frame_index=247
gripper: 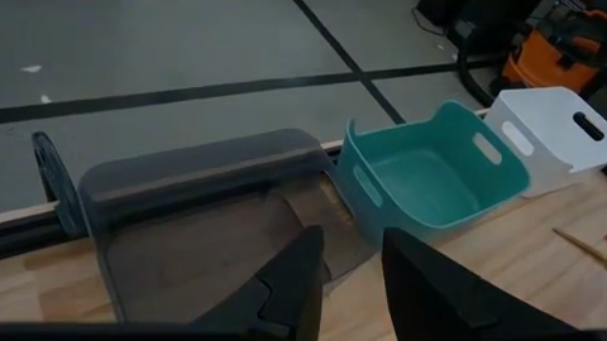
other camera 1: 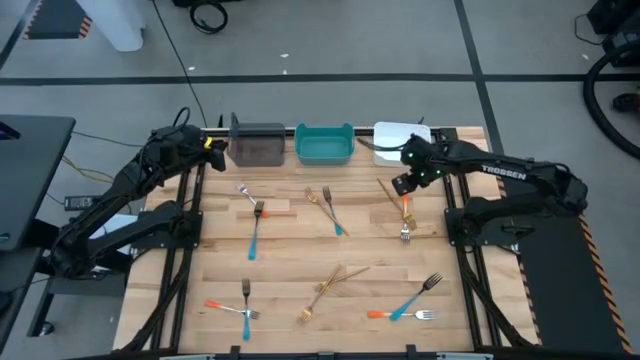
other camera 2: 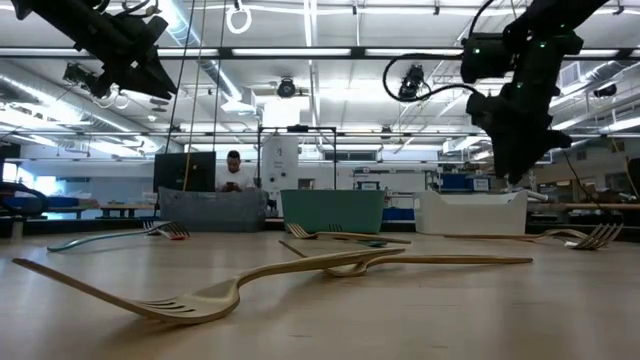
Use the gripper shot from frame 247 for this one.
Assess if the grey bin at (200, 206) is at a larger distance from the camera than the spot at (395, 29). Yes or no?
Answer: No.
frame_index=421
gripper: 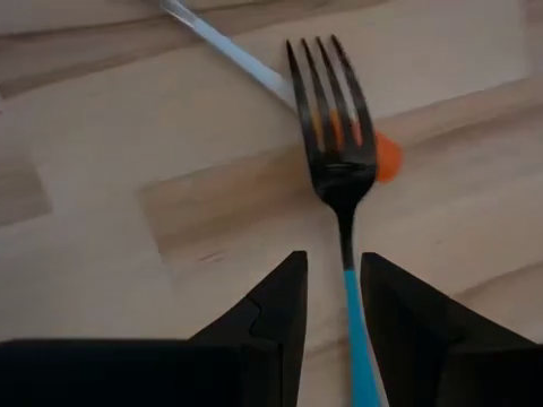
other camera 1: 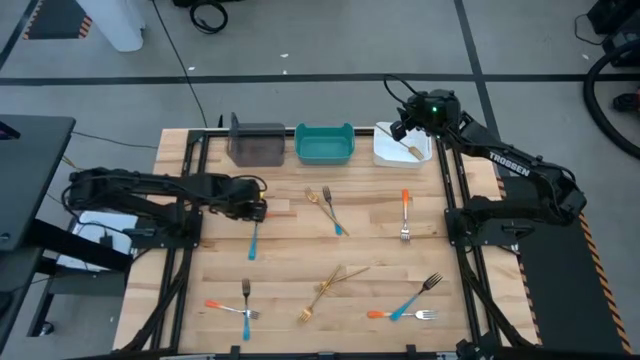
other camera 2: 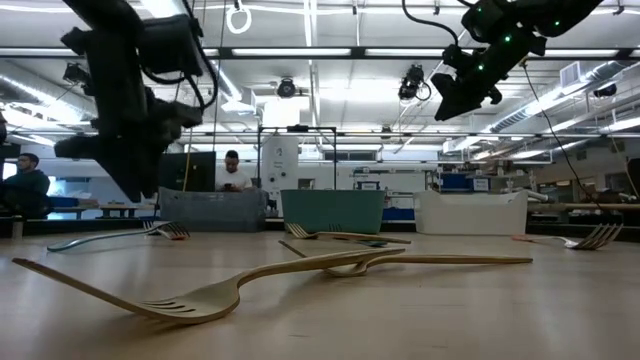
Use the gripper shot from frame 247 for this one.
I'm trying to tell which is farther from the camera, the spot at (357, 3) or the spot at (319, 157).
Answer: Of the spot at (357, 3) and the spot at (319, 157), the camera is farther from the spot at (357, 3).
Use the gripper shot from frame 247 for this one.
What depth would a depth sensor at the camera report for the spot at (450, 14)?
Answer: The range from the camera to the spot at (450, 14) is 117.3 inches.
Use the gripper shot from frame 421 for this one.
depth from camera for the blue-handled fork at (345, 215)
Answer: The range from the camera to the blue-handled fork at (345, 215) is 5.8 inches.
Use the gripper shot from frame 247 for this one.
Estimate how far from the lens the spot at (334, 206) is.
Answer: As far as I can tell, the spot at (334, 206) is 16.7 inches from the camera.
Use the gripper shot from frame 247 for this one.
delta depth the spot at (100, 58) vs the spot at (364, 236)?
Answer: The depth offset of the spot at (100, 58) relative to the spot at (364, 236) is 50.9 inches.
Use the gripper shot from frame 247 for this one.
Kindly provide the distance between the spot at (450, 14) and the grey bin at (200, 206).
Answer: The spot at (450, 14) and the grey bin at (200, 206) are 121.7 inches apart.
